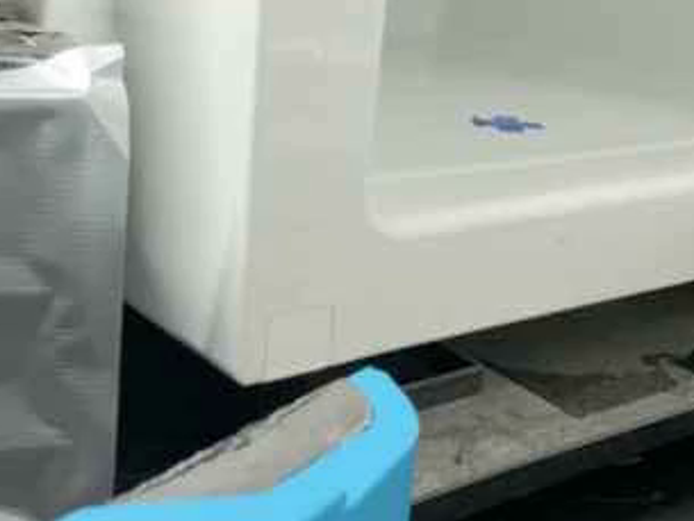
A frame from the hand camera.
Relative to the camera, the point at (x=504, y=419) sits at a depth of 260 mm.
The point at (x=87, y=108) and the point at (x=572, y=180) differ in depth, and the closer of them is the point at (x=87, y=108).
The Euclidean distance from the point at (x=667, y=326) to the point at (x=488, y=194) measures 104 mm.
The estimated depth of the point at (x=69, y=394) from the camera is 206 mm.
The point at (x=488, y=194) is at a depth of 272 mm.
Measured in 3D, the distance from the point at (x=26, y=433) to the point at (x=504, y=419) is 121 mm.
